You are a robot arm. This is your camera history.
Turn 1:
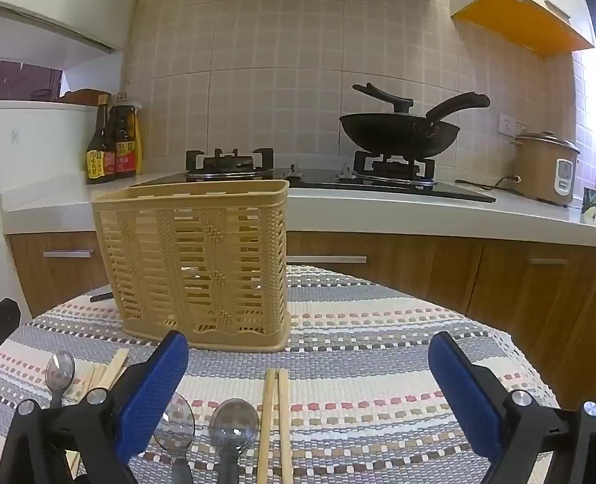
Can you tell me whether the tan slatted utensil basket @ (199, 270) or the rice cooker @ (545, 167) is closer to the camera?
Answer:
the tan slatted utensil basket
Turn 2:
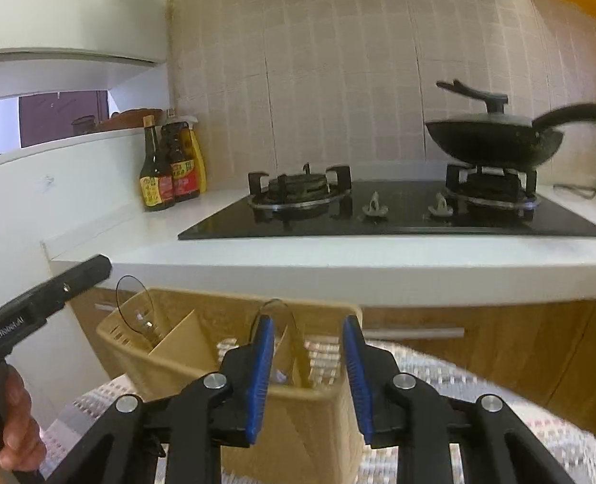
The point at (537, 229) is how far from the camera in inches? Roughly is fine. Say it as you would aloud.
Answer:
thirteen inches
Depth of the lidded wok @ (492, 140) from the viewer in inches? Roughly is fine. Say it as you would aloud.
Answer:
sixteen inches
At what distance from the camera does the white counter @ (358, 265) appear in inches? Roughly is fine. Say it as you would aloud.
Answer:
twelve inches
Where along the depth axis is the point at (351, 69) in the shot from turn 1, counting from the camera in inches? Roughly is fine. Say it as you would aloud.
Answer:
thirty-five inches
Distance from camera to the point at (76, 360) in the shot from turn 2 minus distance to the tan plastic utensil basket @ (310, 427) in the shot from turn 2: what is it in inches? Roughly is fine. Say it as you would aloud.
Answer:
fifteen inches
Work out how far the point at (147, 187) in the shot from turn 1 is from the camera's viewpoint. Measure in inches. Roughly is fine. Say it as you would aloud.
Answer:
eleven inches
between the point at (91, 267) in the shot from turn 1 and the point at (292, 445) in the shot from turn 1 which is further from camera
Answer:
the point at (91, 267) in the shot from turn 1
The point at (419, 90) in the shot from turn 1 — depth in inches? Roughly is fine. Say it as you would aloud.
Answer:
thirty-five inches
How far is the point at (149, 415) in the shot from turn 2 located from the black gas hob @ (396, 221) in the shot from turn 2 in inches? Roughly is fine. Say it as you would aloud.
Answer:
fifteen inches
